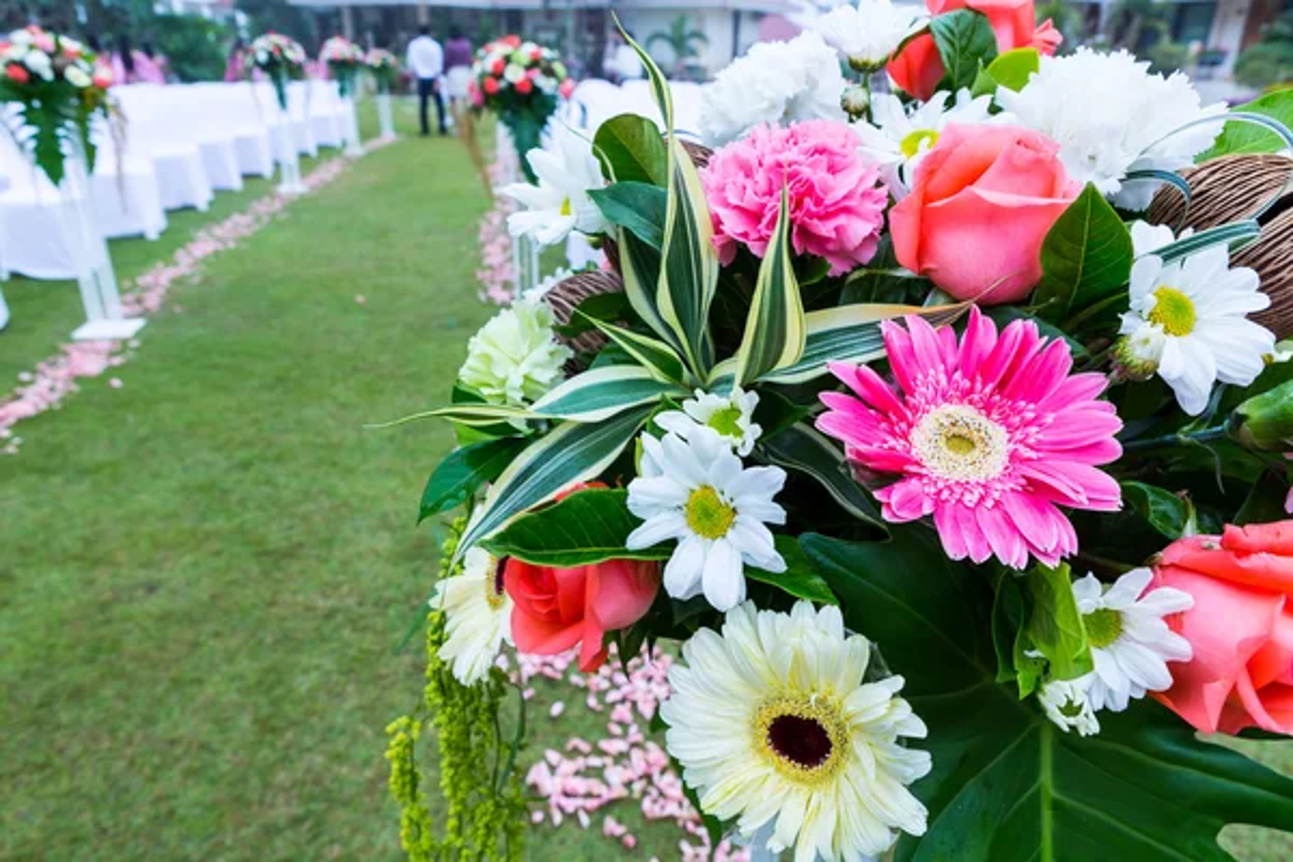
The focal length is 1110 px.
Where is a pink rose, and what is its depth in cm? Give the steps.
Position in the image: (983, 212)
Endpoints: (936, 283), (1035, 132)
Span in pixels = √((1035 - 936)² + (283 - 132)²) = 181 px
Physical span ≈ 6.7 cm
Distance = focal length · physical span / span in pixels = 1110 · 6.7 / 181 = 41.1 cm
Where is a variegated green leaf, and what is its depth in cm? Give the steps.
Position in the image: (852, 337)
Endpoints: (761, 378), (962, 304)
Span in pixels = √((962 - 761)² + (378 - 304)²) = 214 px
Physical span ≈ 7.8 cm
Distance = focal length · physical span / span in pixels = 1110 · 7.8 / 214 = 40.5 cm
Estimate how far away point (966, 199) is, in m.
0.401
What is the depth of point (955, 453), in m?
0.372
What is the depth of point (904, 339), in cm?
38.0
